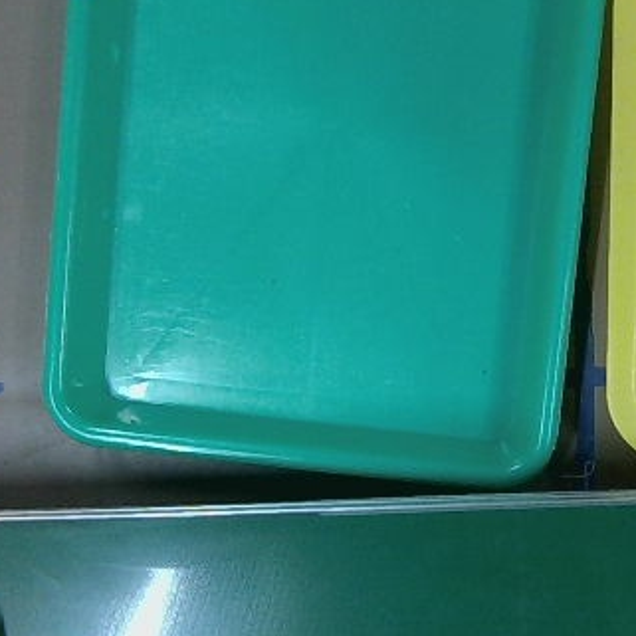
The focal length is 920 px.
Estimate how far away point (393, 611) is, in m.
0.408
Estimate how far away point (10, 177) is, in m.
0.469
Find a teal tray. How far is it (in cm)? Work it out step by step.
Pixel: (325, 125)
Edge pixels: (59, 169), (579, 208)
Size in pixels = sqrt((579 - 59)^2 + (208 - 169)^2) = 521 px
Actual size ≈ 25.0 cm
Depth = focal length * actual size / size in pixels = 920 * 25.0 / 521 = 44.1 cm
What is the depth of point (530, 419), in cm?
44.9
